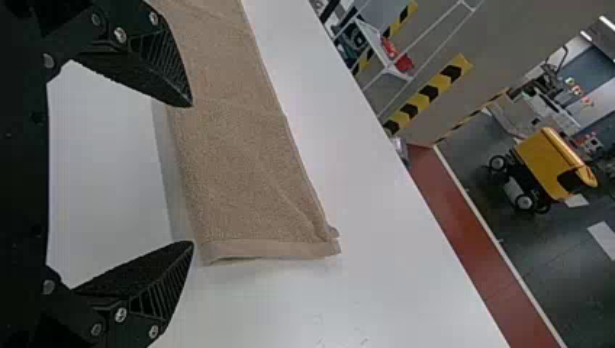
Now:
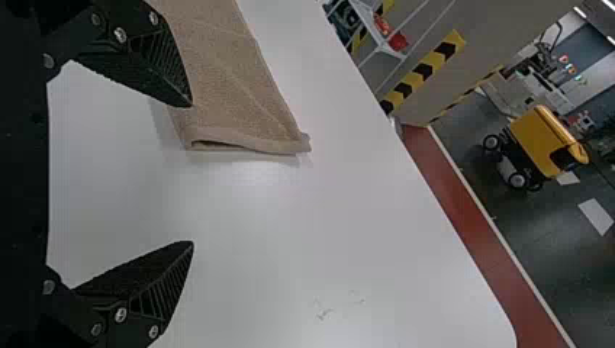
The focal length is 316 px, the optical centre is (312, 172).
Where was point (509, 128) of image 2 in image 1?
[516, 149]
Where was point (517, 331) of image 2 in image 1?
out of view
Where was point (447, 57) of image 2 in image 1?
[453, 79]
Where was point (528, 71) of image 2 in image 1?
[534, 92]
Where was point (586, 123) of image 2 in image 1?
[594, 145]
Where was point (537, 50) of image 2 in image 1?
[543, 71]
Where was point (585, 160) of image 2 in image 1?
[593, 183]
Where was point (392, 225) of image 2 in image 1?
[397, 259]
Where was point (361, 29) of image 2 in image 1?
[368, 51]
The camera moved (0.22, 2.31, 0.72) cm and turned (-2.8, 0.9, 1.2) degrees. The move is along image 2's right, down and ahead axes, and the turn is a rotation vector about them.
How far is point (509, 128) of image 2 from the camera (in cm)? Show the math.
In image 1: (516, 149)
Lens distortion: small
Corrected for the turn = (516, 149) rotated by (2.8, -0.9, -1.2) degrees = (509, 130)
Parallax in y = 130 - 128 = 2 px, too small to triangulate
Estimated depth ≈ 368.9 cm
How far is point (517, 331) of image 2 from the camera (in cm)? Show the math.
In image 1: out of view, so can't triangulate
Estimated depth ≈ 204.1 cm
